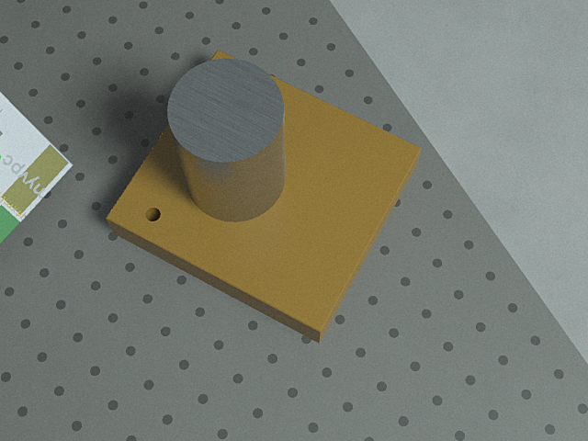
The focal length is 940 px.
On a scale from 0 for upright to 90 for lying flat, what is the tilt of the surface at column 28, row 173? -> 44 deg
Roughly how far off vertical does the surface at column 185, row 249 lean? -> 90 deg
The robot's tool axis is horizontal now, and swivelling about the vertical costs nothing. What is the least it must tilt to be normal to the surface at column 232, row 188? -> 0 deg
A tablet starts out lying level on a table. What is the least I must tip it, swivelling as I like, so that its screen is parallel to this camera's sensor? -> 21 deg
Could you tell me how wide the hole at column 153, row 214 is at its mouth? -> 7 millimeters
